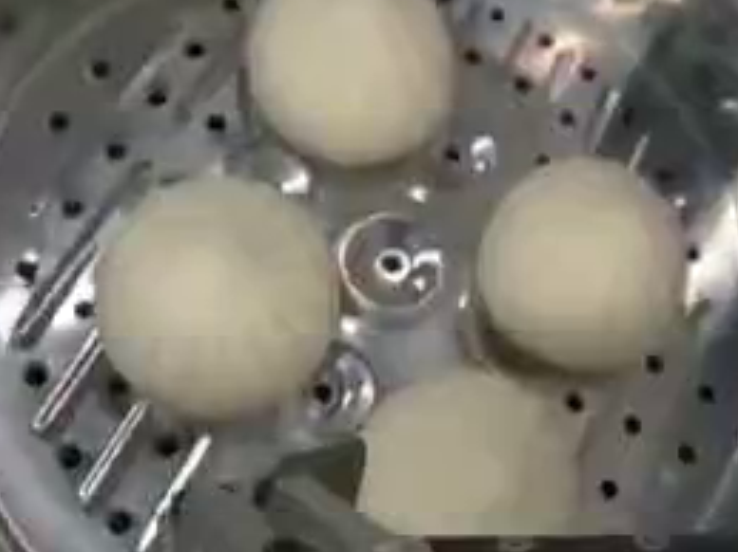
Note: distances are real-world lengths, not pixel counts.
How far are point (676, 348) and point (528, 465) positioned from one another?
0.315ft

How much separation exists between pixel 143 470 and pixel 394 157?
0.135 m

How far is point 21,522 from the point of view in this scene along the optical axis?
0.915 feet

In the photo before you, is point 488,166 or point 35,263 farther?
point 488,166

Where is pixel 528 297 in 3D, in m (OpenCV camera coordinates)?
(0.053, 0.007, 0.303)

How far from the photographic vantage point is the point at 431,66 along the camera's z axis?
31.9cm

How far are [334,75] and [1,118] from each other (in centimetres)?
11.4

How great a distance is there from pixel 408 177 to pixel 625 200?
8.3 cm

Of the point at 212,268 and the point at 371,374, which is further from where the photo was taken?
the point at 371,374

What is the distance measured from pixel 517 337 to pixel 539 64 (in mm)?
120

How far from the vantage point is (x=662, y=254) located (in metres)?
0.295

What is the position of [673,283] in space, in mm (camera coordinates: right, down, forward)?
(102, 3, 300)

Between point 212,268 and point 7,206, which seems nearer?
point 212,268

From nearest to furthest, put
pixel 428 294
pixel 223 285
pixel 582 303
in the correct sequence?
pixel 223 285 → pixel 582 303 → pixel 428 294

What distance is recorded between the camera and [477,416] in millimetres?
273

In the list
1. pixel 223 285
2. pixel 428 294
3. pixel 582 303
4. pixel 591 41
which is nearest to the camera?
pixel 223 285

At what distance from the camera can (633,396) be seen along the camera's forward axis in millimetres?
327

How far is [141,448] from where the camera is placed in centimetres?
29.8

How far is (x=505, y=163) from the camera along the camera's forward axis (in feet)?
1.143

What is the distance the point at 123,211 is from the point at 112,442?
7.7cm

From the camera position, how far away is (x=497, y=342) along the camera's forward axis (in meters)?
0.326

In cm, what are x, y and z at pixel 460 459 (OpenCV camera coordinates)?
(2.7, 5.2, 26.6)

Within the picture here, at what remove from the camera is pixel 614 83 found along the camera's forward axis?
0.360 metres
